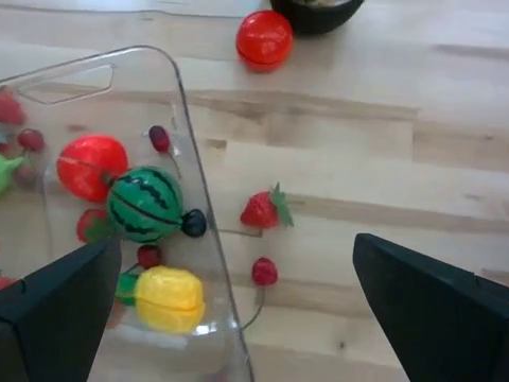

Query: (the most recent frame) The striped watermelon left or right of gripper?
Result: left
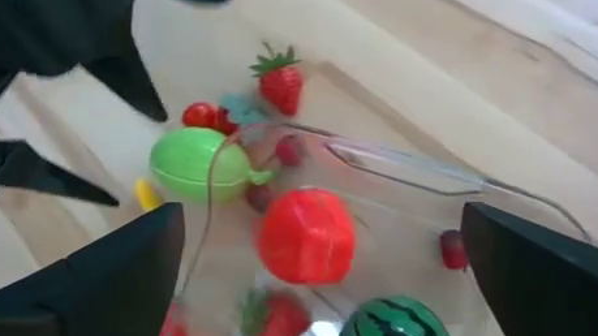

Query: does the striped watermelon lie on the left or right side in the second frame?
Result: right
